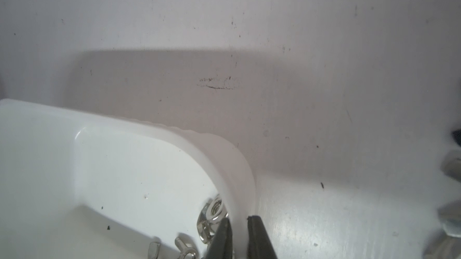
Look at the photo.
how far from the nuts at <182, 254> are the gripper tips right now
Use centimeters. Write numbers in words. Ten centimetres.
